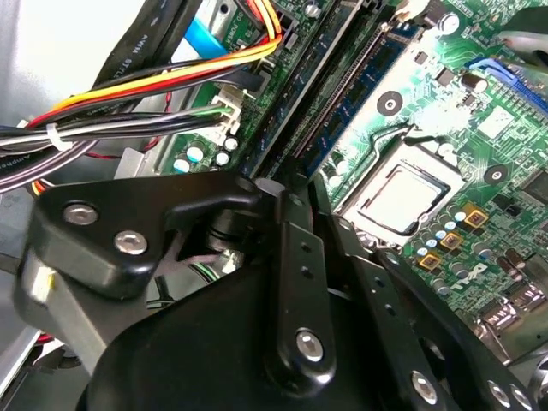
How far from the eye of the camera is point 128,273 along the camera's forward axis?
68 mm

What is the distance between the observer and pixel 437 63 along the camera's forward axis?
0.148 meters

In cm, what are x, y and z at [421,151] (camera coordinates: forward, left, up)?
(16.8, -7.4, 2.6)

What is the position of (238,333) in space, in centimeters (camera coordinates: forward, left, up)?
(7.1, 0.7, -2.7)

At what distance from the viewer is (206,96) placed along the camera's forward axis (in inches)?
6.15

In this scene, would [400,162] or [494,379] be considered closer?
[494,379]

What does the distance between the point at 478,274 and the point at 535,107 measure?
0.111 m

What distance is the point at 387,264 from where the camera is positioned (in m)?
0.117

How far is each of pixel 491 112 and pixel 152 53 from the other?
0.501 ft

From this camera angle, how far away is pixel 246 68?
0.393 feet

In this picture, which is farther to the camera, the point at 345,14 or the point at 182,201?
the point at 345,14

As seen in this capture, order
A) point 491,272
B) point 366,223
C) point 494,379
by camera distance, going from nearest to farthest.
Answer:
point 494,379
point 366,223
point 491,272

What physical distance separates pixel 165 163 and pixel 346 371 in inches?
5.46

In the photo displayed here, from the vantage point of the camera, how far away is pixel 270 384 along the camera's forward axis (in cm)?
6.3

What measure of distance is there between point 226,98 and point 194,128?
0.022 metres

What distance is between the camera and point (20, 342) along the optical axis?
0.115 meters

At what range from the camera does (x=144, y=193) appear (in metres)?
0.089

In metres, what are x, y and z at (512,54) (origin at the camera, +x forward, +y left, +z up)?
(0.140, -0.100, 0.062)

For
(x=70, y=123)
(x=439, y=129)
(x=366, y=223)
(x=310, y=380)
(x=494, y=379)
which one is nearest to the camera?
(x=310, y=380)

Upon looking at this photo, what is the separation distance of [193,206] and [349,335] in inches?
2.09

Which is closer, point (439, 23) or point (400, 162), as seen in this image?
point (439, 23)

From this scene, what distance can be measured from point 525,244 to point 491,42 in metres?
0.128

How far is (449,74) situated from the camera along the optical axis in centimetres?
15.0
